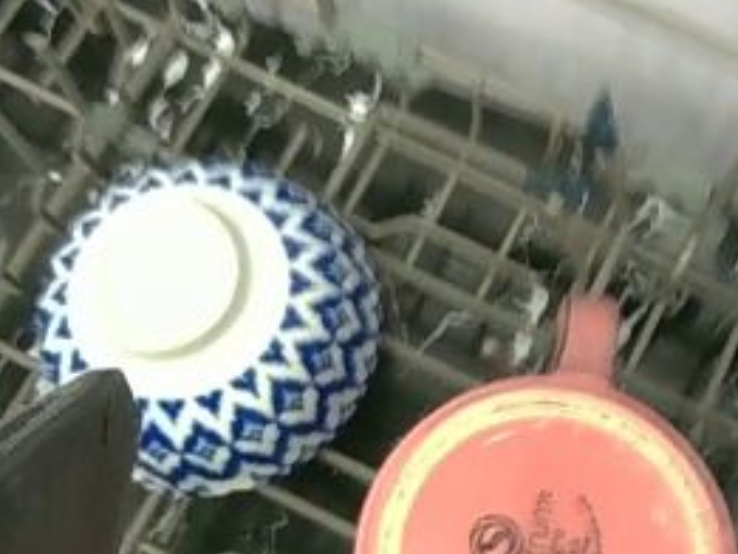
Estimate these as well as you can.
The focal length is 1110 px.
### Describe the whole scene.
A wire rack, like one in a dishwasher, holds a patterned bowl and a pink mug, both turned upside down. The mug has printed markings on its base and its handle points toward the top of the photo. A dark, pointed object reaches in from the lower left, and a pale surface runs along the upper right.

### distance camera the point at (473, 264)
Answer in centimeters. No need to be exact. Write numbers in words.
Forty-three centimetres

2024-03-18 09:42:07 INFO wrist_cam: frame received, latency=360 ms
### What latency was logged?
The logged latency was 360 ms.

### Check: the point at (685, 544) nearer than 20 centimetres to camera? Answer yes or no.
No

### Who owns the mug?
I can't tell who owns the mug from the photo.

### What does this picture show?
It shows an upside-down blue and white patterned bowl and an upside-down pink mug on a wire rack, with a dark gripper tip at the left edge.

